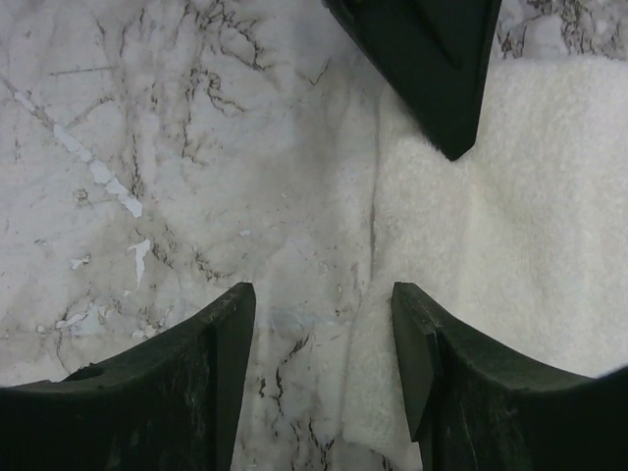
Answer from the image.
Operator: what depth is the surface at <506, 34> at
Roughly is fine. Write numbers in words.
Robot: Twenty-one centimetres
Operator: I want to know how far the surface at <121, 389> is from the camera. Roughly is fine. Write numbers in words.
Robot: Six centimetres
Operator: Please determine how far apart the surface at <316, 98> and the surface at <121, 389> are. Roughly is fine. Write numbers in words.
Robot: Seventeen centimetres
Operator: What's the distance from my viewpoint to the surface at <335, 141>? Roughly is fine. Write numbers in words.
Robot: Nineteen centimetres
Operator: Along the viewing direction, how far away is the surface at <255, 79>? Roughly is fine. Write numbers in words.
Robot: Twenty-one centimetres
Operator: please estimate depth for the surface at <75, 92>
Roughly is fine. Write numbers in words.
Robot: Twenty-one centimetres
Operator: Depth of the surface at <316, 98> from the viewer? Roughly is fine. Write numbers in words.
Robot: Twenty centimetres
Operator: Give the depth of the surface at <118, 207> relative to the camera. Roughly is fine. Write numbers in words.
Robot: Nineteen centimetres
